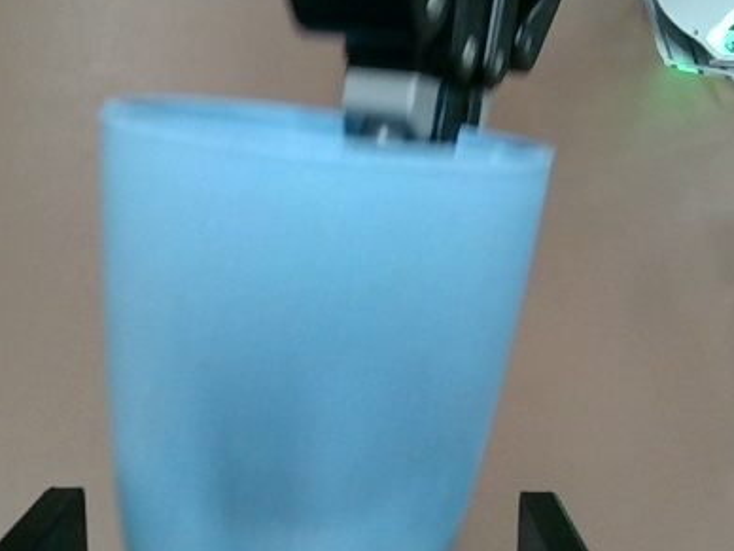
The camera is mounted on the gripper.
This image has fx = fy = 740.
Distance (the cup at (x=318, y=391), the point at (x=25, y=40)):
620 mm
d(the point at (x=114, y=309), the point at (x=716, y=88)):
896 mm
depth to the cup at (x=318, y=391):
189 mm
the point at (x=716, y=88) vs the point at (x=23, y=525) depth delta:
767 mm
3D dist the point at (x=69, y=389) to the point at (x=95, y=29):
360 mm
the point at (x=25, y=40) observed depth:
665 mm
